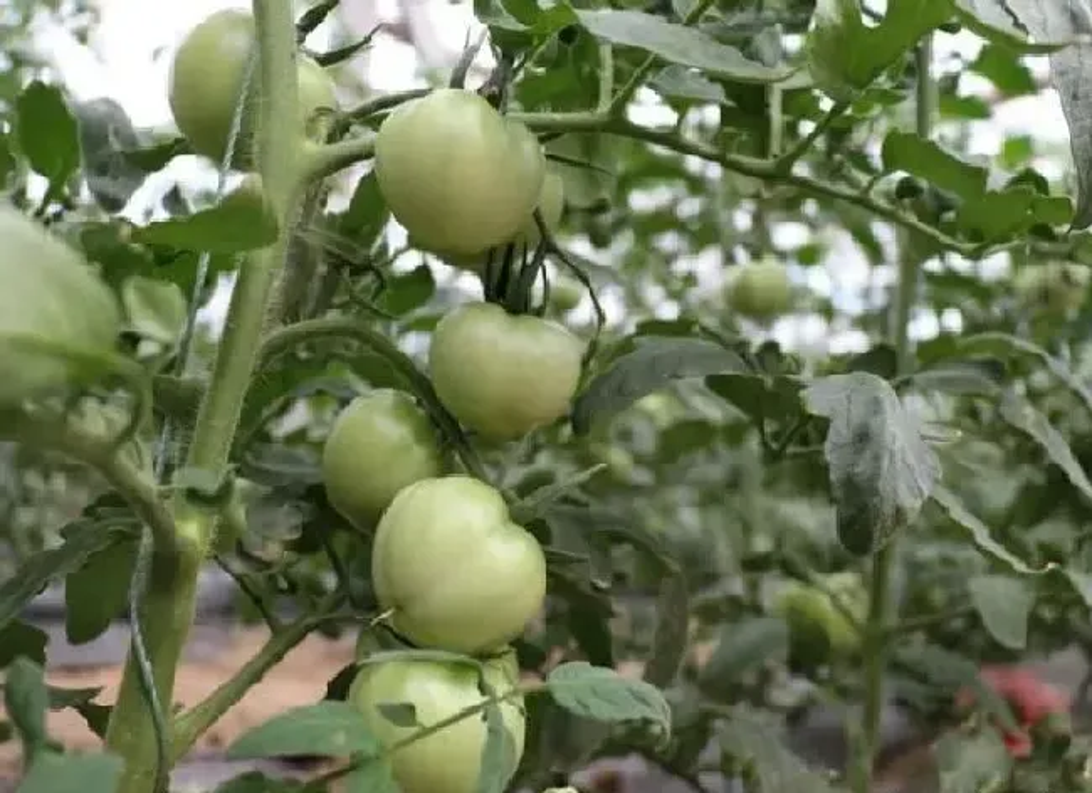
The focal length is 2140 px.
1. Distance between the green leaf at (677, 44) and the branch at (244, 679) please
Answer in millimeters. Roughly is fine.
305mm.
2. For my lab report, what is the width of the branch at (244, 679) (millimeters)? Roughly is fine.
9mm.
3. Compute the depth of the branch at (244, 679) in camera coordinates. Answer in millimeters. Roughly is fine.
861mm.
4. Need the green leaf at (677, 44)'s length. Answer in millimeters. Roughly is fine.
82mm.
5. the depth at the green tomato at (456, 567) (millimeters)? Roughly is fine.
815mm.
6. how far away is the green leaf at (677, 44) from the camera in this shot
Answer in millimeters. Roughly is fine.
802mm.
7. Can the hand, opened 40mm, get around the green tomato at (456, 567)? Return a boolean.
False
